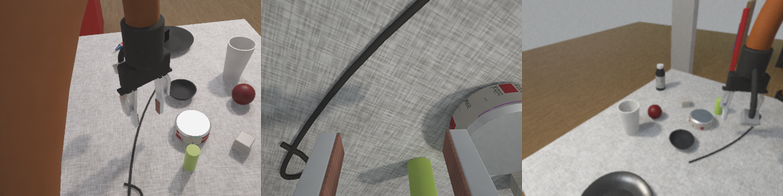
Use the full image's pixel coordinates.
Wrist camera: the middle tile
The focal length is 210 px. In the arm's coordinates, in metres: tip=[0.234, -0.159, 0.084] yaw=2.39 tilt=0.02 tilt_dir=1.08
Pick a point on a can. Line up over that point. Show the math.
Can: pixel (494, 126)
Going straight down, the gripper lands at: (391, 76)
Offset right in the image ≈ 0.076 m
Offset up in the image ≈ -0.026 m
Image right, in the arm's axes = (cos(yaw), sin(yaw)) = (cos(2.39), sin(2.39)) = (-0.731, 0.683)
Image up, in the arm's axes = (-sin(yaw), cos(yaw)) = (-0.683, -0.731)
Move = offset right · image right + offset up · image up = 0.076 · (-0.731, 0.683) + (-0.026) · (-0.683, -0.731) = (-0.038, 0.071) m
Target = tip + move = (0.234, -0.159) + (-0.038, 0.071) = (0.196, -0.088) m
Length of the move = √((-0.038)² + 0.071²) = 0.081 m
Lined up before the move (within 0.02 m)? 0.081 ≥ 0.02, so no
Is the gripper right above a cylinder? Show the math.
Cylinder: pixel (421, 177)
Going straight down, the gripper lands at: (391, 76)
Offset right in the image ≈ 0.028 m
Offset up in the image ≈ -0.104 m
Image right, in the arm's axes = (cos(yaw), sin(yaw)) = (cos(2.39), sin(2.39)) = (-0.731, 0.683)
Image up, in the arm's axes = (-sin(yaw), cos(yaw)) = (-0.683, -0.731)
Move = offset right · image right + offset up · image up = 0.028 · (-0.731, 0.683) + (-0.104) · (-0.683, -0.731) = (0.051, 0.095) m
Target = tip + move = (0.234, -0.159) + (0.051, 0.095) = (0.285, -0.064) m
Length of the move = √(0.051² + 0.095²) = 0.108 m
Lined up (within 0.02 m)? 0.108 ≥ 0.02, so no
